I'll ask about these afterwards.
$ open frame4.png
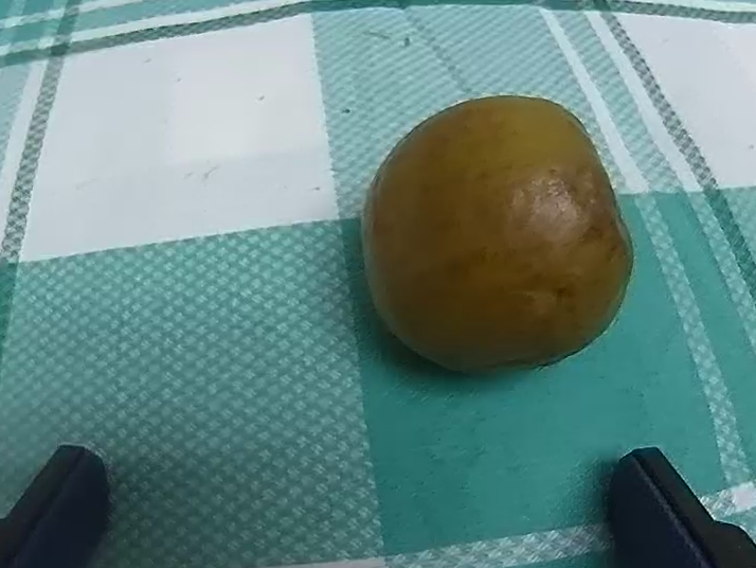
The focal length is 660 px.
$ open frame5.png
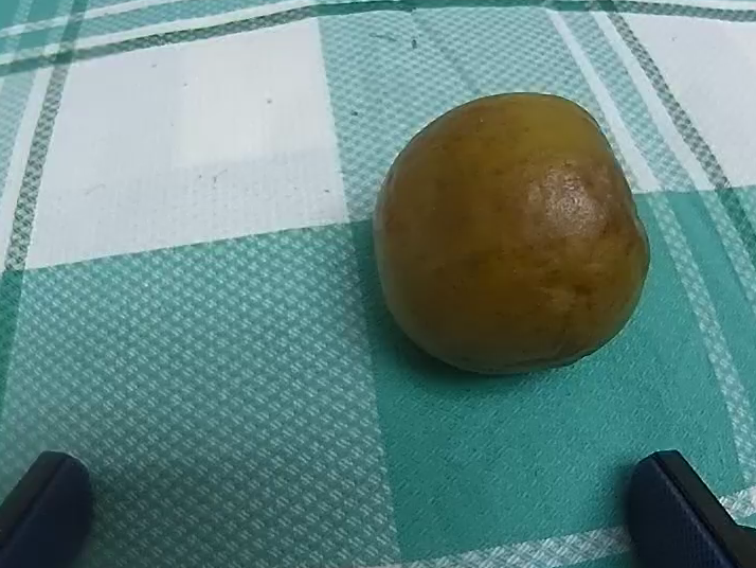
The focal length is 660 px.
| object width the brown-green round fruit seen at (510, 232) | 44 millimetres |
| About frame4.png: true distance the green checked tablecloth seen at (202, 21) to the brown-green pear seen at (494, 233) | 132 millimetres |
